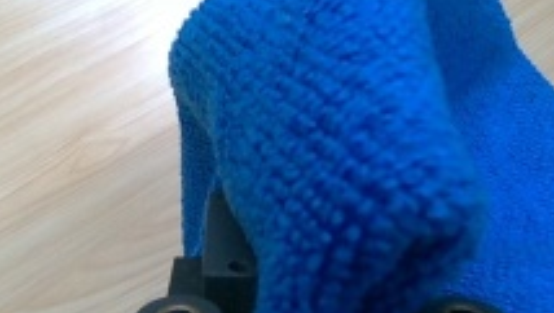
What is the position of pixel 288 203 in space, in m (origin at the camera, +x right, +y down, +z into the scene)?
(0.001, 0.006, 0.075)

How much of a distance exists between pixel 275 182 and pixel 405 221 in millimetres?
20

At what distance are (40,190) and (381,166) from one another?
22.7cm

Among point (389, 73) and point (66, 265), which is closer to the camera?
point (389, 73)

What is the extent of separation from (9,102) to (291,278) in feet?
0.890

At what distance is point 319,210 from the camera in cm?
7.1

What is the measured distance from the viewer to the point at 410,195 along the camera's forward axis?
65 mm

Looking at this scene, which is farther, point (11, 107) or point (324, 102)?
point (11, 107)

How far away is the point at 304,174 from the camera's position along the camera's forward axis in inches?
2.93

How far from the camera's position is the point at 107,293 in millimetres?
223

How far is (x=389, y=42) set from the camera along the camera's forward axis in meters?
0.076

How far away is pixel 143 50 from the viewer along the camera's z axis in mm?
328

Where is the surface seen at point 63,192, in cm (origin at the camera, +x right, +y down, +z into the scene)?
(-10.1, 1.7, 25.7)

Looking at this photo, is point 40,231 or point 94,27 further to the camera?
point 94,27

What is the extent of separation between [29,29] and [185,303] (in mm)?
316

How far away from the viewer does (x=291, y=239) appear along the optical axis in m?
0.073

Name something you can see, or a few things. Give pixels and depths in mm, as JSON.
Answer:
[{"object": "cloth", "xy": [405, 169], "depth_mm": 66}]

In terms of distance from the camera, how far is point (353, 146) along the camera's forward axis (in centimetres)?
7.0
